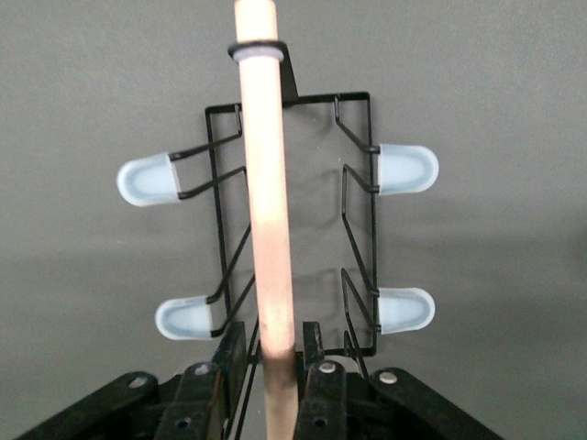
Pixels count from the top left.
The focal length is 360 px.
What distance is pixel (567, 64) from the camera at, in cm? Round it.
Somewhere near 27 cm.
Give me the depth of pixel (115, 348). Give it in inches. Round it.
That's 13 in.
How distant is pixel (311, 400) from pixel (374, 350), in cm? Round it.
I'd say 25 cm.
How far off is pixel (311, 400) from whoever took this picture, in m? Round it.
The depth is 0.10 m.
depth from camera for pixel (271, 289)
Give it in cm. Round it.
About 14 cm.
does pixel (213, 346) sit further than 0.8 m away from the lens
no
